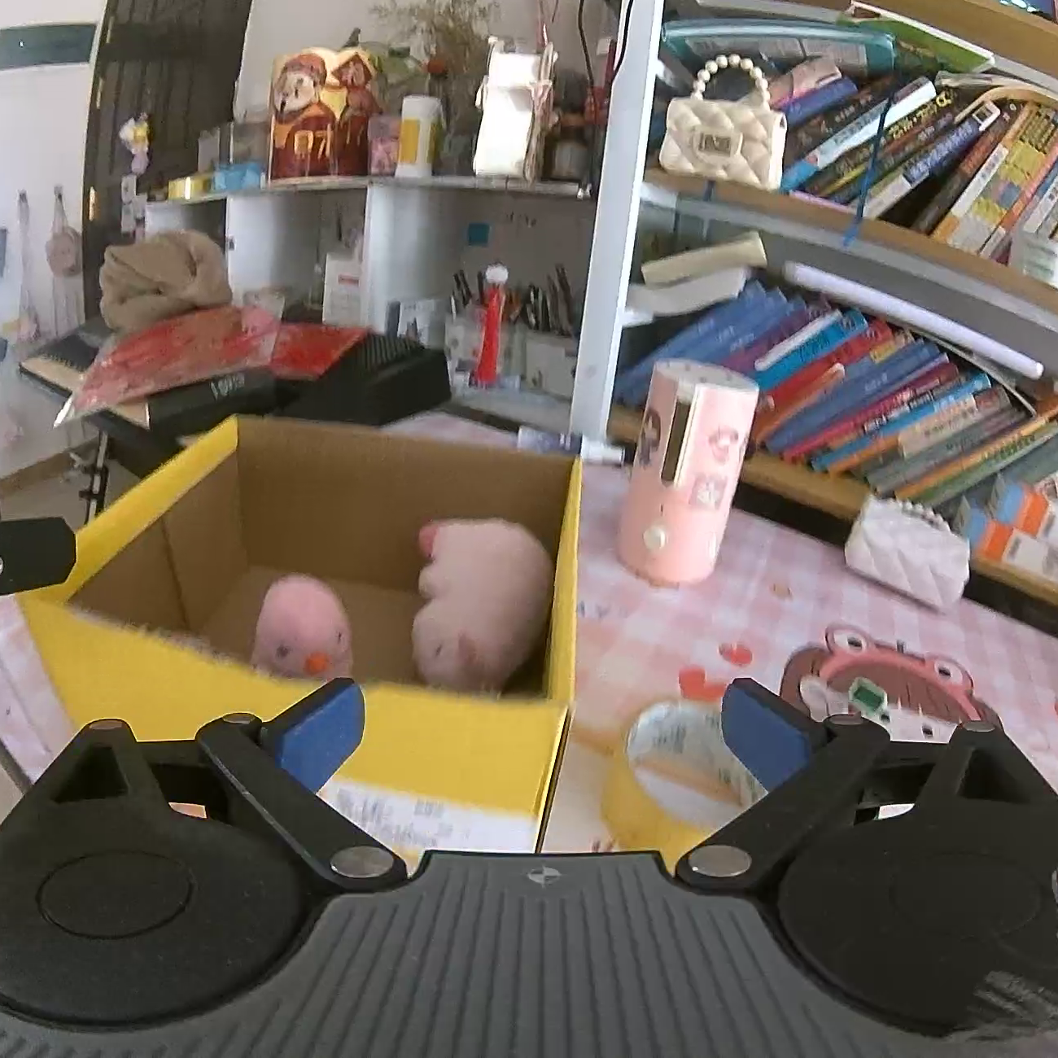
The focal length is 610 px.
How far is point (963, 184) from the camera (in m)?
0.428
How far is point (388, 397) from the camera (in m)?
0.707
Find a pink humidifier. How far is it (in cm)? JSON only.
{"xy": [699, 413], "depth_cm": 40.2}
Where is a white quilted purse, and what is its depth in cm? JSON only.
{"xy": [713, 137], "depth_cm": 47.6}
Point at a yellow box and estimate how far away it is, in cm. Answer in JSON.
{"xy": [260, 501], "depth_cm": 39.0}
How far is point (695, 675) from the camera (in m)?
0.380
